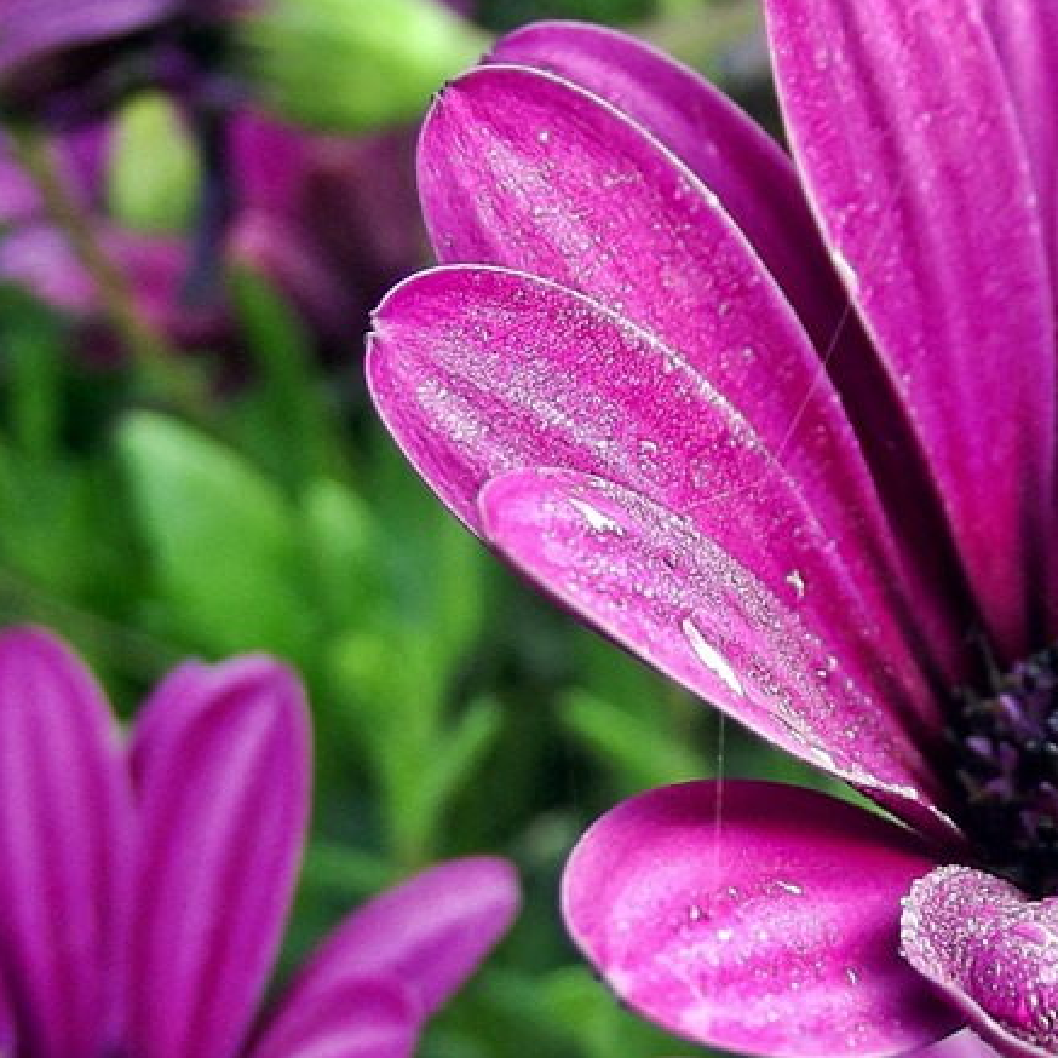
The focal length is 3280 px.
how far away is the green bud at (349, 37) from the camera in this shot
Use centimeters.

18.3 centimeters

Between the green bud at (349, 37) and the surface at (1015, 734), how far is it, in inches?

2.8 inches

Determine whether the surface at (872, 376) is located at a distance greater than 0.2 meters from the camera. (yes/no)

No

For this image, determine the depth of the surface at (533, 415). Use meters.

0.110 meters

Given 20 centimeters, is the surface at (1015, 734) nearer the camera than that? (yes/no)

Yes

